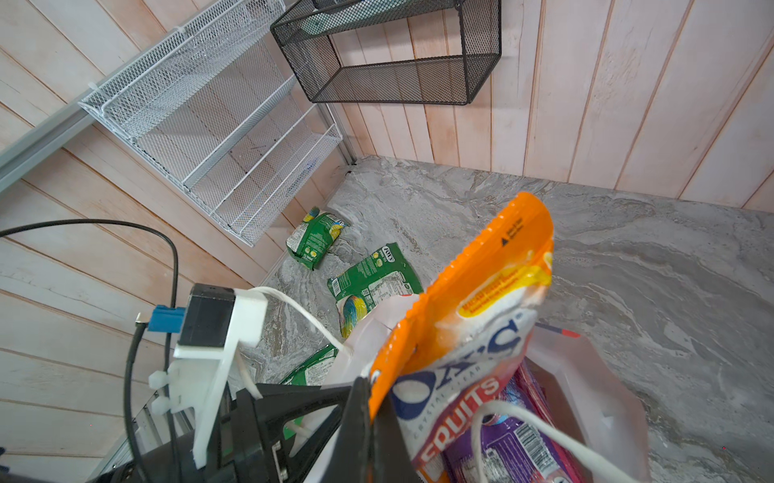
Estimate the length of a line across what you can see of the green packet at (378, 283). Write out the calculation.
Physical size ≈ 16.2 cm
Opposite edges: (337, 308), (409, 265)
Size in the image = √((409 - 337)² + (308 - 265)²) = 84 px
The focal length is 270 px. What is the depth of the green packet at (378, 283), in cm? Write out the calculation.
Depth = focal length · physical size / size in the image = 270 · 16.2 / 84 = 52.1 cm
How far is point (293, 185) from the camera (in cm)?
62.0
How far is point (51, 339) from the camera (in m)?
0.464
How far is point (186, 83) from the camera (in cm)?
42.3
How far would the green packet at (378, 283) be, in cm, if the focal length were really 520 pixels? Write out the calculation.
Depth = focal length · physical size / size in the image = 520 · 16.2 / 84 = 100.3 cm
